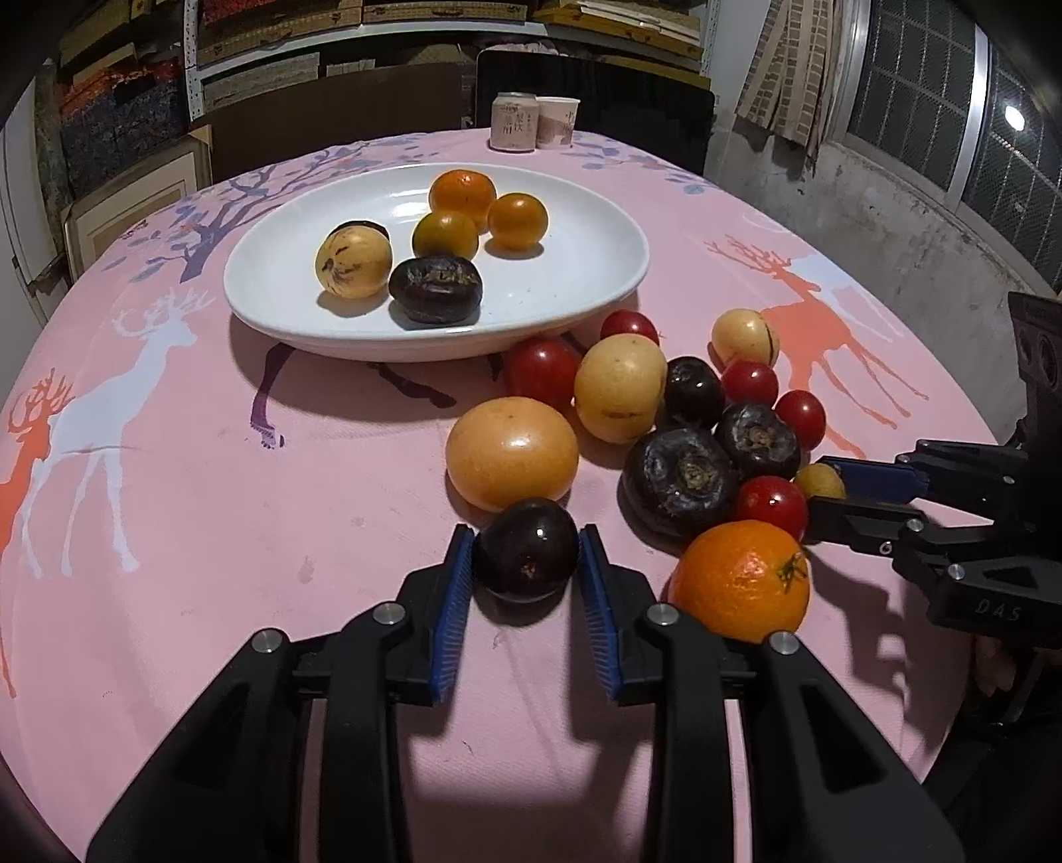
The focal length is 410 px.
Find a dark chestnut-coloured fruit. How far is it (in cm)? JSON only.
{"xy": [525, 555], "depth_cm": 10.6}
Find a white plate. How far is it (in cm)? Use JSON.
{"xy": [591, 261], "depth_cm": 23.6}
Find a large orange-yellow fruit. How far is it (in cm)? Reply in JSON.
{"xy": [743, 576], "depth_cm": 9.3}
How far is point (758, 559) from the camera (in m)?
0.10
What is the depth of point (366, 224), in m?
0.21
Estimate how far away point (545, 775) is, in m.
0.09
